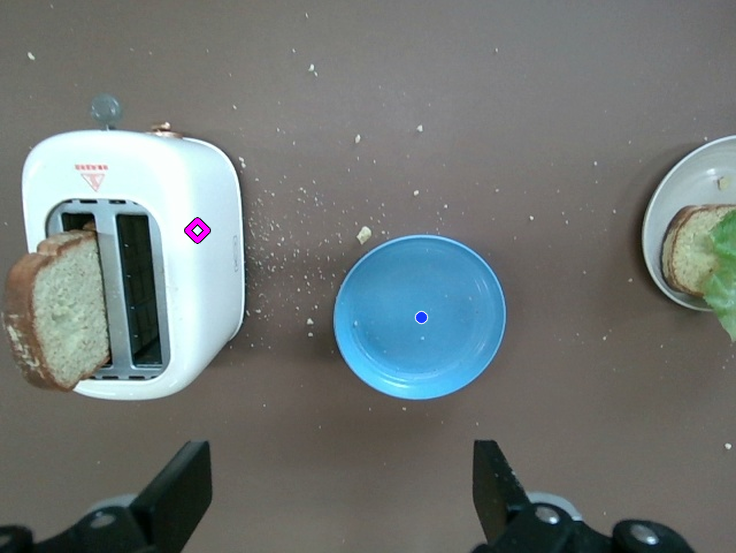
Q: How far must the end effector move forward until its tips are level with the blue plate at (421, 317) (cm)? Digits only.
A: 36.4
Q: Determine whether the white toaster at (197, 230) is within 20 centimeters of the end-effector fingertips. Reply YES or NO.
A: NO
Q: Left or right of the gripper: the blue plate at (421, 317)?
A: right
